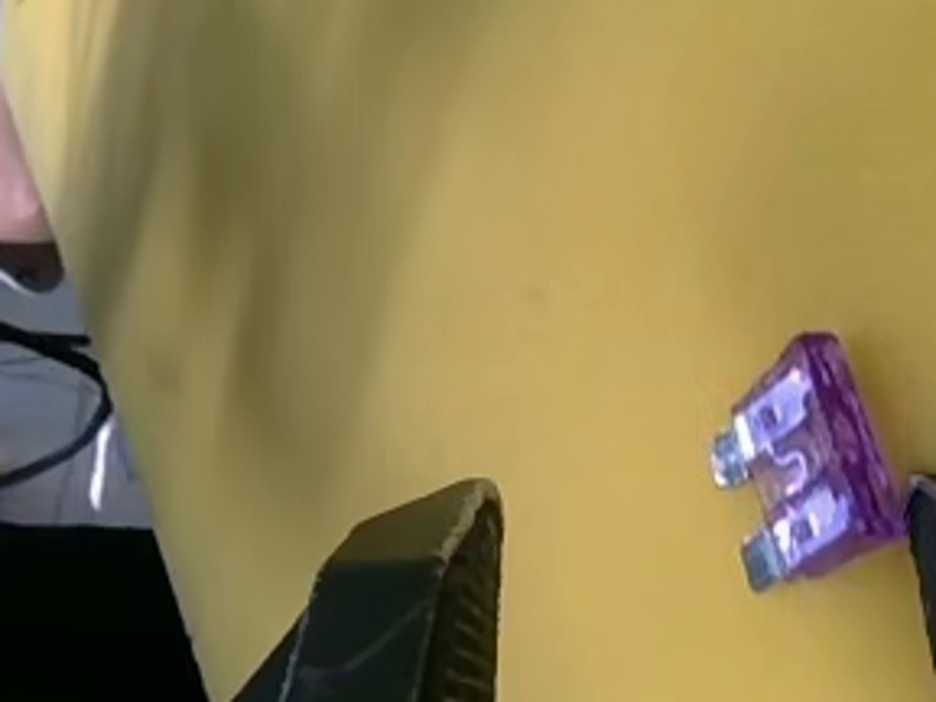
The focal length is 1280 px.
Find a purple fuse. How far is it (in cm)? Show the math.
Pixel: (817, 453)
Edges: (760, 377), (838, 563)
Size in the image = sqrt((838 - 760)^2 + (563 - 377)^2) = 202 px
Physical size ≈ 1.8 cm
Distance = focal length * physical size / size in the image = 1280 * 1.8 / 202 = 11.4 cm
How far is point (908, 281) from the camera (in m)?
0.108
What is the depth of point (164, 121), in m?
0.312
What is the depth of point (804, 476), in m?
0.108
